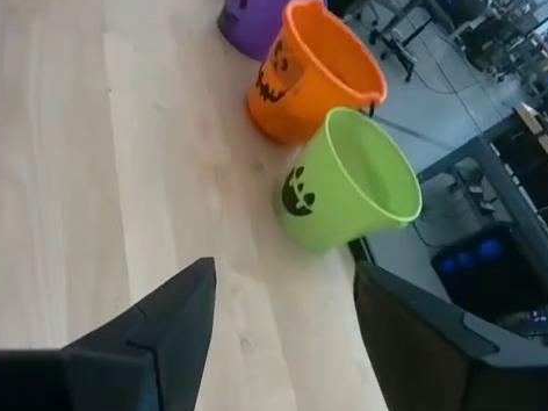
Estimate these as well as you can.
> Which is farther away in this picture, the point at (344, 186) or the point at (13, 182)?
It's the point at (344, 186).
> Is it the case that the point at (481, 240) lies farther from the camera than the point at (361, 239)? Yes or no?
Yes.
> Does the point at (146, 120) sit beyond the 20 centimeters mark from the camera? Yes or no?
Yes.
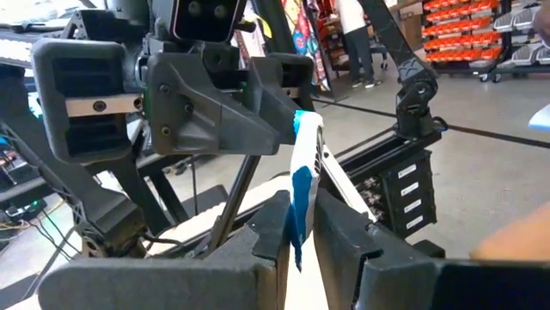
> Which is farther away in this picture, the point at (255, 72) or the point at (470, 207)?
It's the point at (470, 207).
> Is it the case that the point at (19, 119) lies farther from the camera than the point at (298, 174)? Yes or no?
Yes.
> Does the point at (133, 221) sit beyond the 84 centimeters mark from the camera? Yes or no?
No.
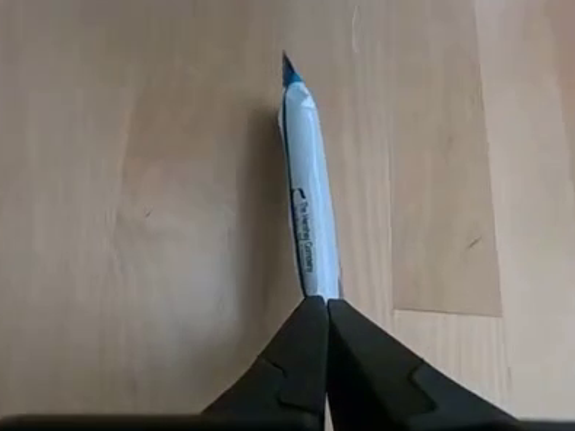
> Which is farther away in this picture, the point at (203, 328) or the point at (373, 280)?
It's the point at (373, 280).
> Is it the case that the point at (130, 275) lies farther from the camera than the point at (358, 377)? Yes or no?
Yes.
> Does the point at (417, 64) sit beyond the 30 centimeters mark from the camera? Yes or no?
No.
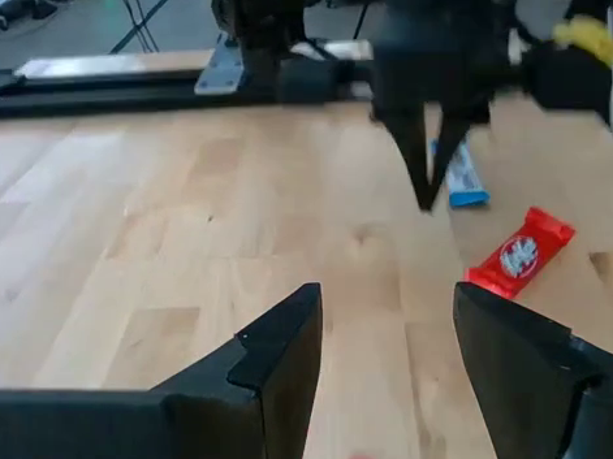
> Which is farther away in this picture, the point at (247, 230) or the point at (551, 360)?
It's the point at (247, 230).
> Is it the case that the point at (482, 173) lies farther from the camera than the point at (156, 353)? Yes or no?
Yes.
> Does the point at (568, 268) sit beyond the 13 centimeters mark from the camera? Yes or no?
Yes.
